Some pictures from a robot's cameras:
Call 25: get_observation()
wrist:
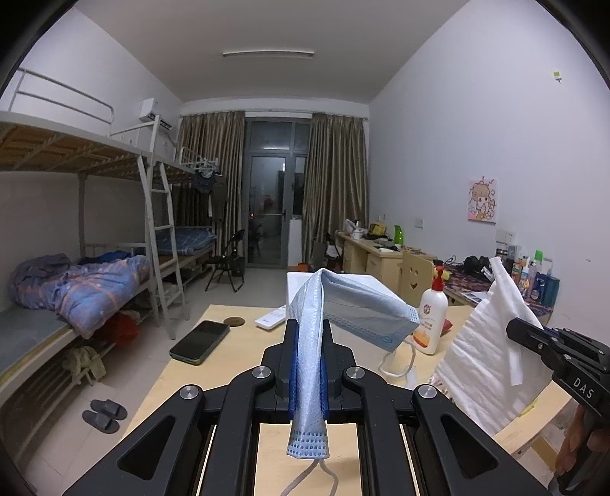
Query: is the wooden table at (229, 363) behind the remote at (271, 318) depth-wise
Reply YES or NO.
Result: NO.
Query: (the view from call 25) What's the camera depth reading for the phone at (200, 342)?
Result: 1.5 feet.
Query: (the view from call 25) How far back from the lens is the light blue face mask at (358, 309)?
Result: 0.4 feet.
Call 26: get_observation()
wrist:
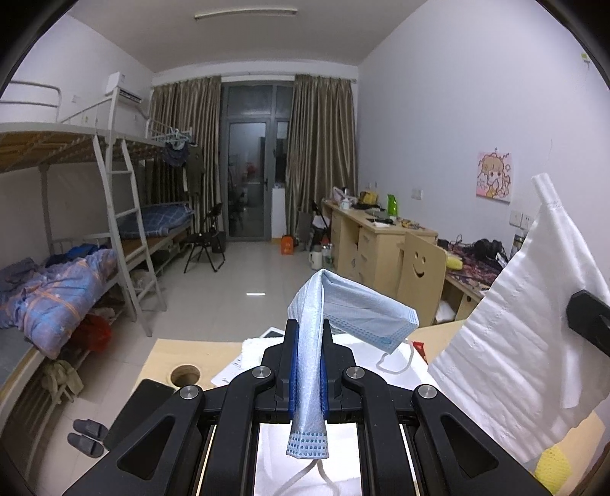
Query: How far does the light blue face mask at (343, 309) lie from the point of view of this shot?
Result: 0.4 feet.
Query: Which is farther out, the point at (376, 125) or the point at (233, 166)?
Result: The point at (233, 166).
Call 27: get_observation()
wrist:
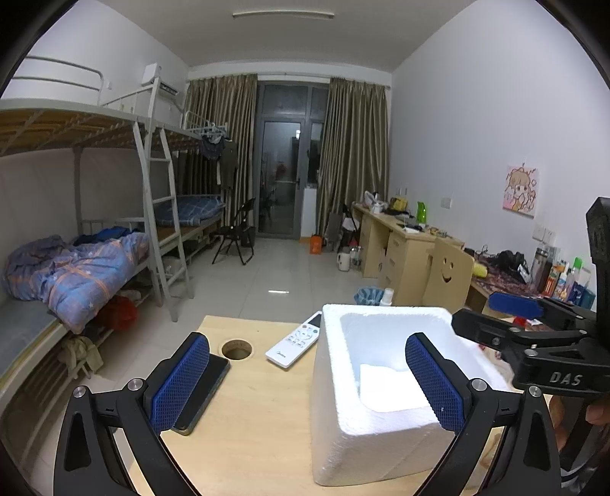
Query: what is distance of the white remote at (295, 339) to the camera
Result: 1.4 feet.
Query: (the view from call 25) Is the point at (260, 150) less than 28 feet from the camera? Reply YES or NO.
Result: YES.
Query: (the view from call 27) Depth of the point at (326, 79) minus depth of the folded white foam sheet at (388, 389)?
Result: 8.4 feet.
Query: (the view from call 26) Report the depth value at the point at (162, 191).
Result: 10.0 feet.
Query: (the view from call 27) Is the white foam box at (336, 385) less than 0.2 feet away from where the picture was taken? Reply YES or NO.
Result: NO.
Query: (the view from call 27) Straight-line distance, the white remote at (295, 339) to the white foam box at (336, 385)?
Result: 0.9 feet.
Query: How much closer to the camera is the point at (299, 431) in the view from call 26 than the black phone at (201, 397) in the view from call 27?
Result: 0.7 feet.
